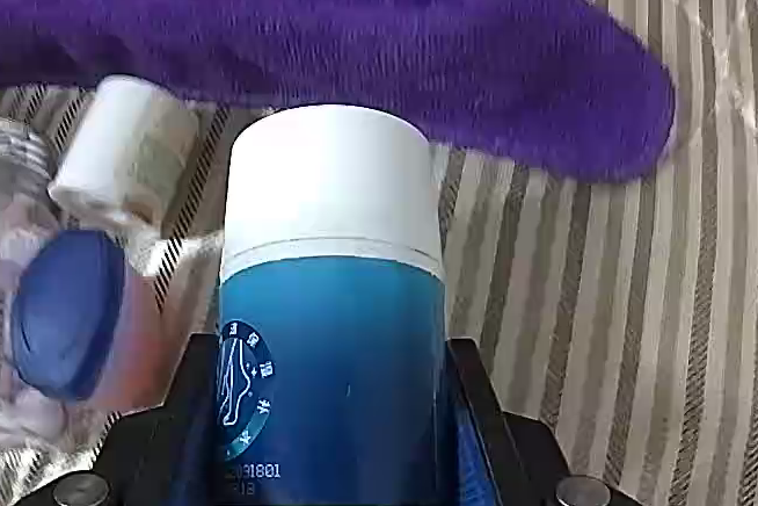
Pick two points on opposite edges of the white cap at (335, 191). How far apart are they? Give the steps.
Physical size ≈ 3.2 cm
Edge pixels: (229, 194), (436, 189)
Size in pixels = √((436 − 229)² + (194 − 189)²) = 207 px
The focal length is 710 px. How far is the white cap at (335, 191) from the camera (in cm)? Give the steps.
Distance from the camera = focal length × physical size ÷ size in pixels = 710 × 3.2 ÷ 207 = 11.0 cm
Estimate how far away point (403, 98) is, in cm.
16.1
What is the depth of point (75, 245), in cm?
14.2
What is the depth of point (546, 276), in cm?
15.5
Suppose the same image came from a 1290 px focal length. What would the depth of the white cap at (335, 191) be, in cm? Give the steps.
Distance from the camera = focal length × physical size ÷ size in pixels = 1290 × 3.2 ÷ 207 = 19.9 cm
